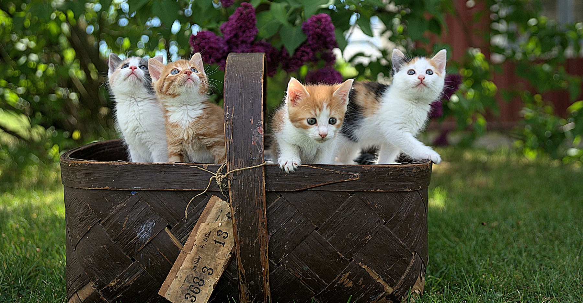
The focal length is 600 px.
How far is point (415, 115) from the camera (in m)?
0.74
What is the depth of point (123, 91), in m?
0.73
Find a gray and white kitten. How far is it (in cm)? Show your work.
Location: (137, 108)
Opposite edges: (116, 55), (153, 161)
Apparent size = sqrt((153 - 116)^2 + (161 - 55)^2) = 112 px
Actual size: about 13.8 cm
Depth = focal length * actual size / apparent size = 600 * 13.8 / 112 = 73.9 cm
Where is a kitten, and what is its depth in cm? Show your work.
Location: (394, 111)
Opposite edges: (349, 162), (444, 50)
Apparent size = sqrt((444 - 349)^2 + (162 - 50)^2) = 147 px
Actual size: about 18.2 cm
Depth = focal length * actual size / apparent size = 600 * 18.2 / 147 = 74.3 cm
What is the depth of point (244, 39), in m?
0.79
